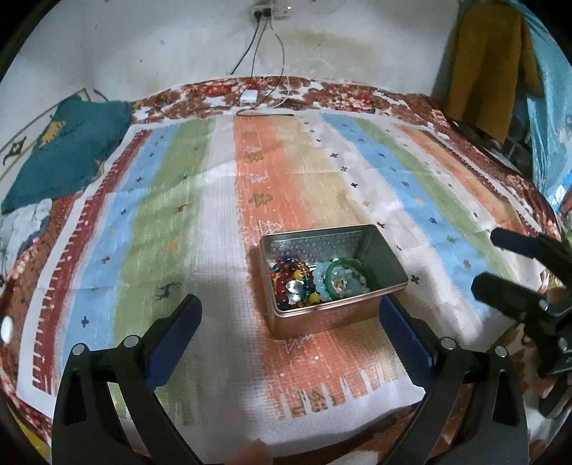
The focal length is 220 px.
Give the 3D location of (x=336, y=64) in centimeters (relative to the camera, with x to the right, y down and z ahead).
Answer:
(24.1, -87.9, 85.6)

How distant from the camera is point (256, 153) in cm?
47.7

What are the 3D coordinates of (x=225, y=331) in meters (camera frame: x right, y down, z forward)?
(-0.069, 0.101, 0.212)

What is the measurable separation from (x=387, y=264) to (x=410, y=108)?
43.67 inches

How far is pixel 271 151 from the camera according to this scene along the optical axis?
48.9 centimetres

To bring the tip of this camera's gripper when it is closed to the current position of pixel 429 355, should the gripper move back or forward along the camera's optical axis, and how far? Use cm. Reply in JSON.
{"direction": "back", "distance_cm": 7.2}

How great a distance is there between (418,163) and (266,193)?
0.467 meters

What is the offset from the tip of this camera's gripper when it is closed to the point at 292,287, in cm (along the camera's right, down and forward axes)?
(0.4, 2.6, 12.8)

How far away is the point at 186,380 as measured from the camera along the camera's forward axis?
0.545ft

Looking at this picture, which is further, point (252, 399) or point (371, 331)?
point (371, 331)

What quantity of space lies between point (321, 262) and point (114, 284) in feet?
0.945

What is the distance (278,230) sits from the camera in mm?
324

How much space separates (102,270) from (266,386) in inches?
11.10

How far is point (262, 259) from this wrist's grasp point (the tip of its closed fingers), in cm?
9.0

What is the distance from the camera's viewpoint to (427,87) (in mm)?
965

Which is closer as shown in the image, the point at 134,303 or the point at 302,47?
the point at 134,303

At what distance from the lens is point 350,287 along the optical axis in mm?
264

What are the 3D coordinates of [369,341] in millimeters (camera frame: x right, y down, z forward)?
(88, 116, 211)

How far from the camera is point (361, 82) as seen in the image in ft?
3.101

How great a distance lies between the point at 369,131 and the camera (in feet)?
2.170

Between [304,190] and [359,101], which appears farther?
[359,101]

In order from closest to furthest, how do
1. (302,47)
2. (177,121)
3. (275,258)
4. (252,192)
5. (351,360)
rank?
(351,360) < (275,258) < (252,192) < (177,121) < (302,47)

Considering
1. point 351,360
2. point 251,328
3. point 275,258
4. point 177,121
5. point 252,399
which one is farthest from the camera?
point 177,121

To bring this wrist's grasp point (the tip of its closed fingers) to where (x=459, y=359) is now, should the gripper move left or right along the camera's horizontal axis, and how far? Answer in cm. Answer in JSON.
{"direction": "right", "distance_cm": 6.0}

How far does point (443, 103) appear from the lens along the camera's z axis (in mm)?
893

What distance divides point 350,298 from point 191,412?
189mm

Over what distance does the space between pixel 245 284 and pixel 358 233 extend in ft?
0.490
